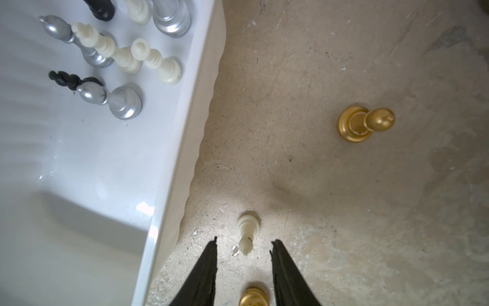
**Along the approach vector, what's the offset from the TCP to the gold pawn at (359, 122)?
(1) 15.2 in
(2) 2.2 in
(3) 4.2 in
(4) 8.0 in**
2

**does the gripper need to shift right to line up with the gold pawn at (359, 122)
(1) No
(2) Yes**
2

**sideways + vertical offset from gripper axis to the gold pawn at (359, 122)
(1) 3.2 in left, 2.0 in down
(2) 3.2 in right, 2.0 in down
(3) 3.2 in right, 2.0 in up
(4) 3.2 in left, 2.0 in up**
3

